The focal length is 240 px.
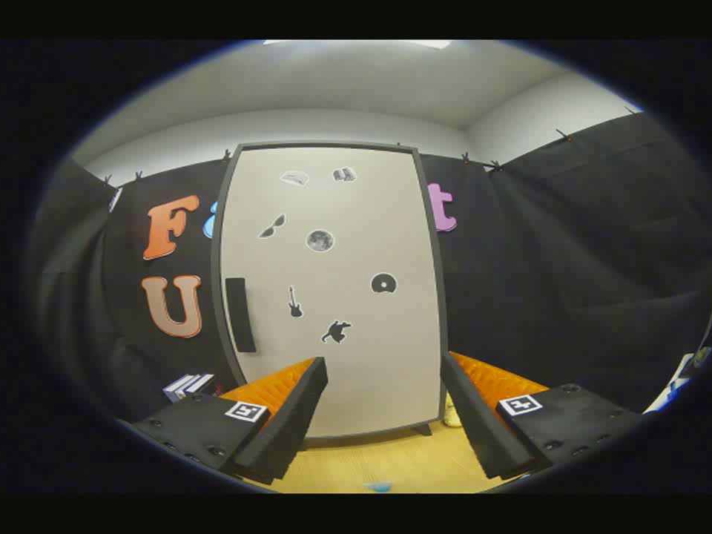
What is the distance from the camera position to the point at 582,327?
620mm

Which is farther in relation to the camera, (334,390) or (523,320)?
(523,320)

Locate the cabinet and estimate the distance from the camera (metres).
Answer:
[334, 289], 0.397 metres

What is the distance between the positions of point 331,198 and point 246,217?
15.6 cm

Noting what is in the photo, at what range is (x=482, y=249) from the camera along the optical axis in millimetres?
1120

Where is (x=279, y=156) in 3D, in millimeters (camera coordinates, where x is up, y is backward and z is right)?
(252, -424, -157)

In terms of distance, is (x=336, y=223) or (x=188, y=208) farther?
(x=188, y=208)

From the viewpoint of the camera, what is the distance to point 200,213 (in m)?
0.869

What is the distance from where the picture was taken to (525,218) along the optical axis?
92.3 centimetres

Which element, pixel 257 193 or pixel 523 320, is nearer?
pixel 257 193

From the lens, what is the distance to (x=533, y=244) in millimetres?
885

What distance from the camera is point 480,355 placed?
3.387 feet

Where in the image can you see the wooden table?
(374, 464)

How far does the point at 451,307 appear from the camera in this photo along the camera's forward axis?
1101 millimetres

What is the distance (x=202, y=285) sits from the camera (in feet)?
2.763

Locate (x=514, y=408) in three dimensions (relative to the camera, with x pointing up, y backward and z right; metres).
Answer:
(-0.062, -0.063, 0.059)

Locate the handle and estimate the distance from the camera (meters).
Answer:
(241, 314), 0.359 meters

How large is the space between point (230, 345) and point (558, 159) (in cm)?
138.6

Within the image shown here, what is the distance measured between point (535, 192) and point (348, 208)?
1.001 m

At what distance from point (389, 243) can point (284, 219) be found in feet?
0.622
